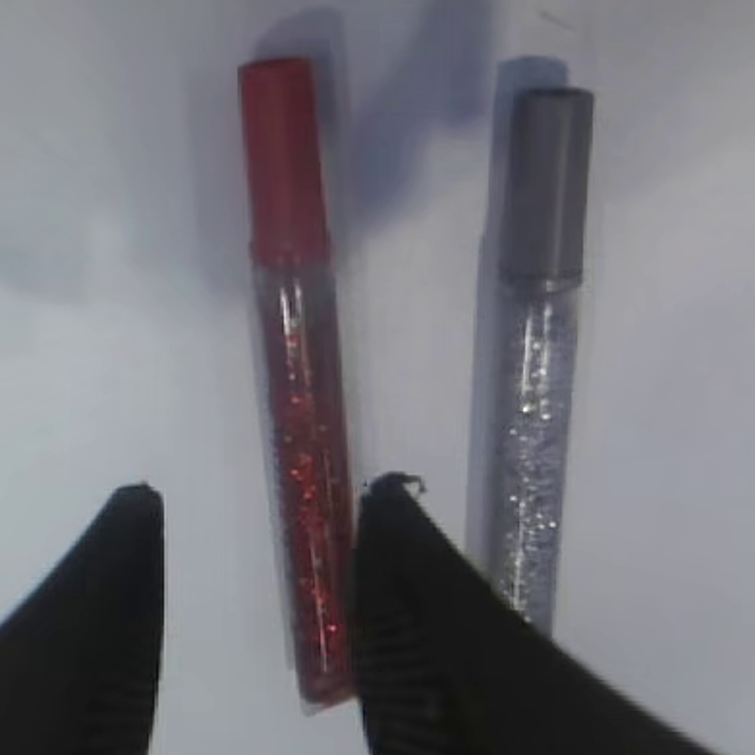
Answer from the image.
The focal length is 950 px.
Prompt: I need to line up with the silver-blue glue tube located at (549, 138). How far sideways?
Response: 4.7 cm right.

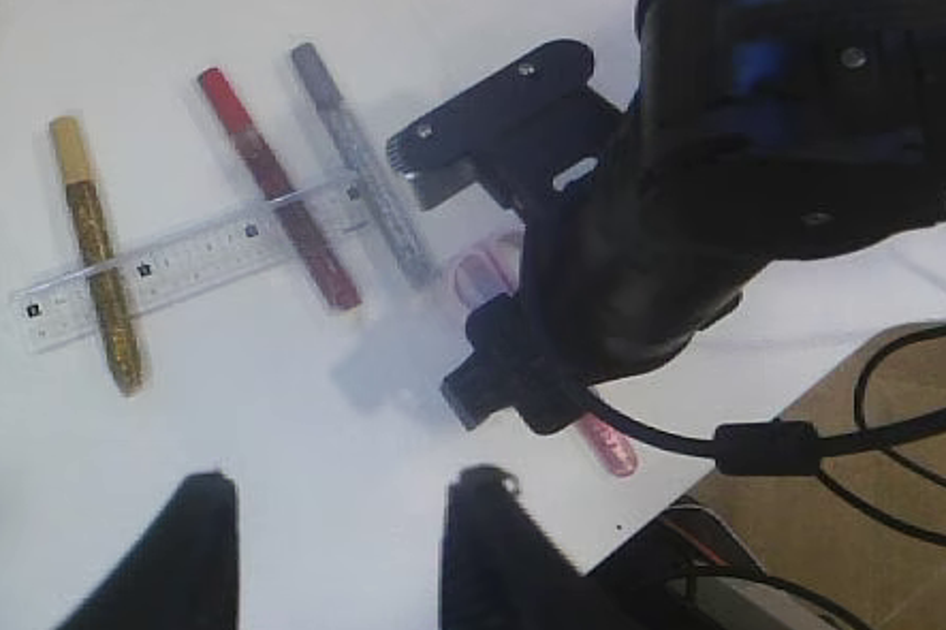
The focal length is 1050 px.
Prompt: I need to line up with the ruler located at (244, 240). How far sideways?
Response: 4.1 cm left.

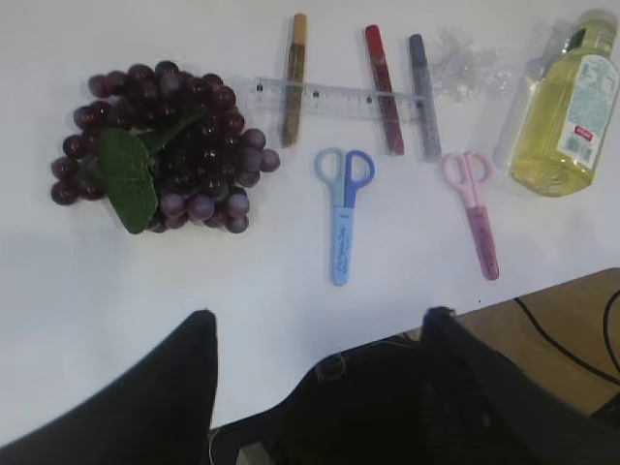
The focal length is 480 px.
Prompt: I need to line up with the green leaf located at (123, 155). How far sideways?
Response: 13.0 cm left.

